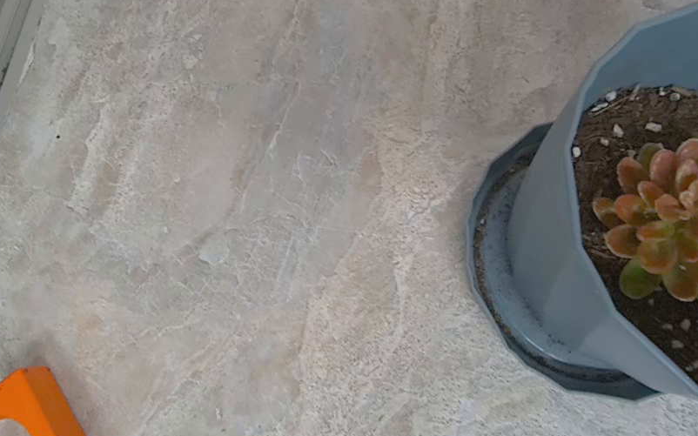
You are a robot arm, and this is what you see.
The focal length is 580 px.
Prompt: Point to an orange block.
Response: (40, 429)

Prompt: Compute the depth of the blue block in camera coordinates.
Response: I'd need a view that shows the blue block, and this one doesn't.

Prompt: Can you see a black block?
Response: No

